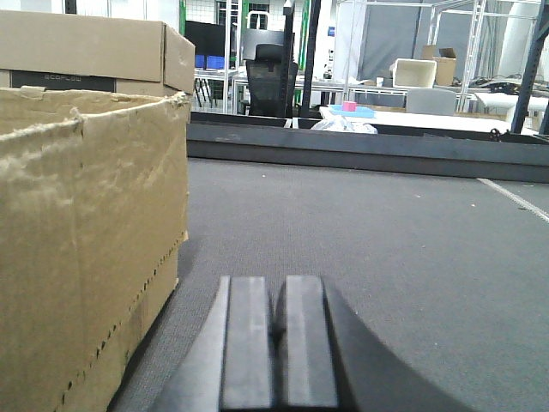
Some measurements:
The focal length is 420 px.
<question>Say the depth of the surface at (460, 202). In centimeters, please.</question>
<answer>78.2 cm</answer>
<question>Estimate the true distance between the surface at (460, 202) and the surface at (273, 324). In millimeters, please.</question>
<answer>771 mm</answer>
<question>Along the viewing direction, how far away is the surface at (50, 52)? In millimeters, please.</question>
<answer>908 mm</answer>
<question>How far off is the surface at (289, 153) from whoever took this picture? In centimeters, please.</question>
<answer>101.5 cm</answer>
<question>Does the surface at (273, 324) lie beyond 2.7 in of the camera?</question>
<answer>Yes</answer>
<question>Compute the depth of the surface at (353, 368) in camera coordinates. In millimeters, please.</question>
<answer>74 mm</answer>
